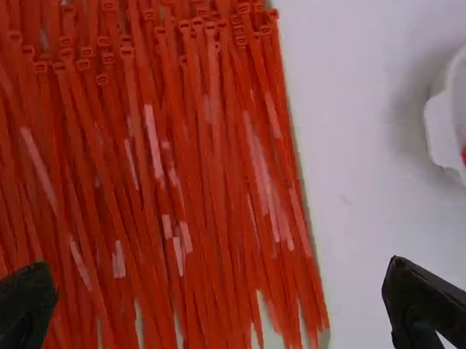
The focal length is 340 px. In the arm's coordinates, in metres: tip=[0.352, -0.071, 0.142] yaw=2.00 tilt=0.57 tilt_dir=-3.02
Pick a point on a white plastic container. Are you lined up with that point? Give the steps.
White plastic container: at (443, 117)
Going straight down, the gripper lands at: (178, 219)
Gap right in the image ~ 0.211 m
Gap up in the image ~ 0.077 m
Image right, in the arm's axes = (cos(yaw), sin(yaw)) = (cos(2.00), sin(2.00)) = (-0.416, 0.909)
Image up, in the arm's axes = (-sin(yaw), cos(yaw)) = (-0.909, -0.416)
Move = gap right * image right + gap up * image up = 0.211 * (-0.416, 0.909) + 0.077 * (-0.909, -0.416) = (-0.158, 0.160) m
New position = tip + move = (0.352, -0.071) + (-0.158, 0.160) = (0.194, 0.089) m
Distance to move = sqrt((-0.158)**2 + 0.160**2) = 0.225 m
Lined up (within 0.02 m)? 0.225 >= 0.02, so no
